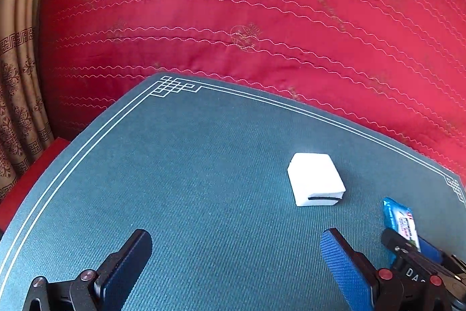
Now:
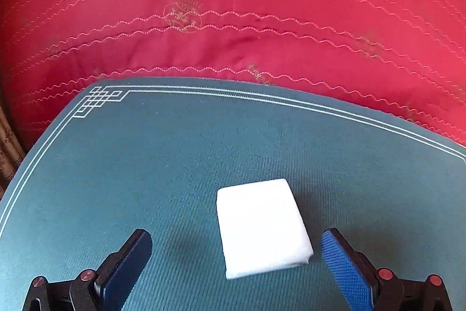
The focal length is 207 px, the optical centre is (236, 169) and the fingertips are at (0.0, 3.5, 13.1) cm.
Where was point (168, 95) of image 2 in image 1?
[230, 96]
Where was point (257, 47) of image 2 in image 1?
[297, 74]
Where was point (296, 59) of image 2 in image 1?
[324, 88]
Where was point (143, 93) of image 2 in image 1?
[211, 90]
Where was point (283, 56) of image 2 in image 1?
[315, 85]
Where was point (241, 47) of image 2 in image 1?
[285, 72]
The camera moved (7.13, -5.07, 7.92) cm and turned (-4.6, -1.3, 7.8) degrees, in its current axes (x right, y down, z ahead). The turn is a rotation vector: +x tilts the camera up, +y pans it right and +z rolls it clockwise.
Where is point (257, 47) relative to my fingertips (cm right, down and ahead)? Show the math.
Match in image 1: (297, 74)
Lens distortion: too large to triangulate
Estimated depth ≈ 27.6 cm
Right of the camera ≈ 3.3 cm
Down from the camera ≈ -18.7 cm
Offset = (right, down, depth) − fingertips = (3.3, -18.7, 27.6) − (0.0, 3.5, 13.1) = (3.3, -22.2, 14.5) cm
Between the fingers? no
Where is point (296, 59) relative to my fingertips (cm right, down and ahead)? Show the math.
Match in image 1: (324, 88)
Lens distortion: too large to triangulate
Estimated depth ≈ 27.9 cm
Right of the camera ≈ 9.4 cm
Down from the camera ≈ -17.0 cm
Offset = (right, down, depth) − fingertips = (9.4, -17.0, 27.9) − (0.0, 3.5, 13.1) = (9.4, -20.5, 14.8) cm
Between the fingers? no
